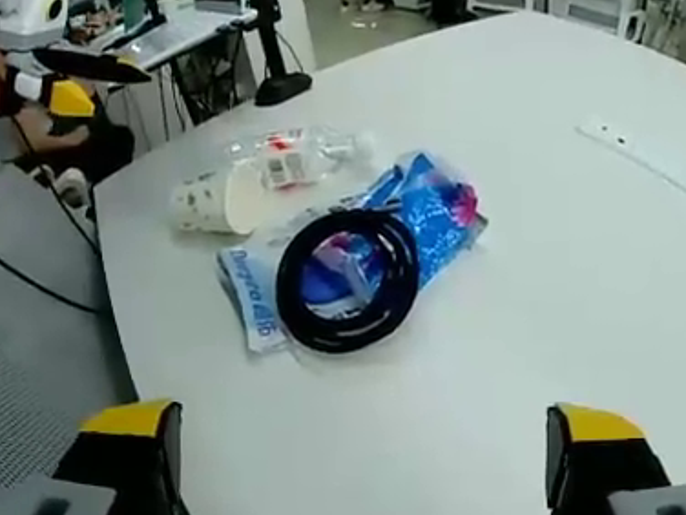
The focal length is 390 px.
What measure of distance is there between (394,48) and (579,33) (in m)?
0.49

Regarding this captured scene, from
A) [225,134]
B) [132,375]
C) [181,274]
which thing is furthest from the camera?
[225,134]

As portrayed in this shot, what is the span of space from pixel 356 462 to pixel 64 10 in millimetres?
481

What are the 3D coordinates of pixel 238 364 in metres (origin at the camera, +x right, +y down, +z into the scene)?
(-0.081, 0.084, 0.284)

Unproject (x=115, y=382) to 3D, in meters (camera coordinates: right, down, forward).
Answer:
(-0.216, 0.123, 0.309)

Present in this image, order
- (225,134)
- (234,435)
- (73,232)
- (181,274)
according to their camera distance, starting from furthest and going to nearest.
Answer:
(225,134), (73,232), (181,274), (234,435)

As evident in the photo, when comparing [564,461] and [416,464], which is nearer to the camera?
[564,461]

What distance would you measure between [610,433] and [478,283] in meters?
0.23

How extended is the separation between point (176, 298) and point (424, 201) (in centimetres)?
24.5

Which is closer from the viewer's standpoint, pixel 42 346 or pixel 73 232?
pixel 42 346

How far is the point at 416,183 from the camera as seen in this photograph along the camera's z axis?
1.085ft

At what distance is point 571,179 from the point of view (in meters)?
0.36

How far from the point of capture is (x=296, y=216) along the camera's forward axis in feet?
1.23

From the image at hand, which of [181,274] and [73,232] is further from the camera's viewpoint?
[73,232]

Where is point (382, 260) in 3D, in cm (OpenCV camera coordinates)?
(2.9, 0.2, 28.1)

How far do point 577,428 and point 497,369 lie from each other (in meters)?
0.17

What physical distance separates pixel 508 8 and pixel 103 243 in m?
2.92

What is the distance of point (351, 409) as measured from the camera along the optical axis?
0.25 meters

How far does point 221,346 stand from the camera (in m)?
0.30

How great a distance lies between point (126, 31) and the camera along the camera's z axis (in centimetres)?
110.3

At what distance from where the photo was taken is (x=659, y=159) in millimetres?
358

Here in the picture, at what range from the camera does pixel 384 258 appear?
0.918 ft

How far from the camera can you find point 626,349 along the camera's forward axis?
22.9 centimetres
